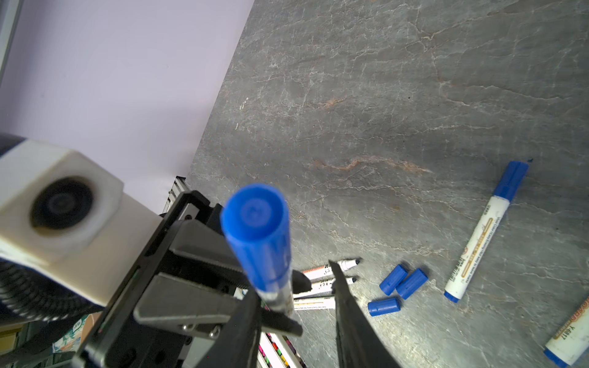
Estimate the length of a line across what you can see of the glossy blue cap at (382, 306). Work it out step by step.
True size ≈ 3.4 cm
Opposite edges: (368, 310), (398, 303)
Size in pixels = √((398 - 368)² + (310 - 303)²) = 31 px
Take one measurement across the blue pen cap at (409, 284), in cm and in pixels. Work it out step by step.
True size ≈ 3.5 cm
Opposite edges: (399, 295), (423, 273)
Size in pixels = √((423 - 399)² + (295 - 273)²) = 33 px
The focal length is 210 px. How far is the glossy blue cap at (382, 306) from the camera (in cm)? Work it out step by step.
Distance = focal length · true size / size in pixels = 210 · 3.4 / 31 = 23.0 cm
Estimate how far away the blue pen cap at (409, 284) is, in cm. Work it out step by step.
Distance = focal length · true size / size in pixels = 210 · 3.5 / 33 = 22.3 cm
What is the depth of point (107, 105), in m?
0.509
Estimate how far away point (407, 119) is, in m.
0.268
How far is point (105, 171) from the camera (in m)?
0.091
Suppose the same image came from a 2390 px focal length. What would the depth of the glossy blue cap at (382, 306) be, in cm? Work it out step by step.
Distance = focal length · true size / size in pixels = 2390 · 3.4 / 31 = 262.1 cm
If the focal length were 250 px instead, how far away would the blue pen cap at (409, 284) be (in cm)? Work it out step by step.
Distance = focal length · true size / size in pixels = 250 · 3.5 / 33 = 26.5 cm
